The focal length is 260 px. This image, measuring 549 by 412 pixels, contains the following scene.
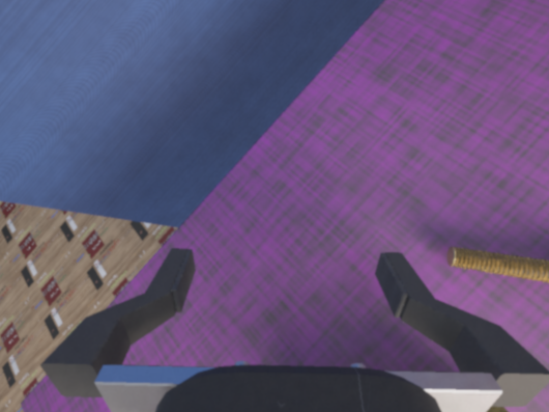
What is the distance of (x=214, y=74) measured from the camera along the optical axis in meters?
0.509

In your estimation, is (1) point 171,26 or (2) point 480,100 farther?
(1) point 171,26

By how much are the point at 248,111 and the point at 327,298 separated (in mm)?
586

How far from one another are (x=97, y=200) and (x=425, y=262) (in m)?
0.570

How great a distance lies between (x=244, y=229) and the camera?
201mm

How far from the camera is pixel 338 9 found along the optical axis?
2.123 feet

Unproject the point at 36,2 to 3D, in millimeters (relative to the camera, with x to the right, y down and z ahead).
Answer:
(-261, -223, 269)

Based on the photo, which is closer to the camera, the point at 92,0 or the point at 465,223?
the point at 465,223

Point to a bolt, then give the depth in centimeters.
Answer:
(529, 268), 14.3 centimeters

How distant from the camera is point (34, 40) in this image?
11.38 inches

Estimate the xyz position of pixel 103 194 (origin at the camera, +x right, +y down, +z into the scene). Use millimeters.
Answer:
(-345, -23, 515)

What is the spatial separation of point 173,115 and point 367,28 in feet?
1.345

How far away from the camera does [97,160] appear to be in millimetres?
454

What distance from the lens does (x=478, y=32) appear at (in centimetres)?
18.2

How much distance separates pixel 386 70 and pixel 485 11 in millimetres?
75

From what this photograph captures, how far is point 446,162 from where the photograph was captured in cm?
17.4

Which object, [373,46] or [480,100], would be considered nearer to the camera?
[480,100]

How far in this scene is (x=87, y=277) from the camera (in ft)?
3.189
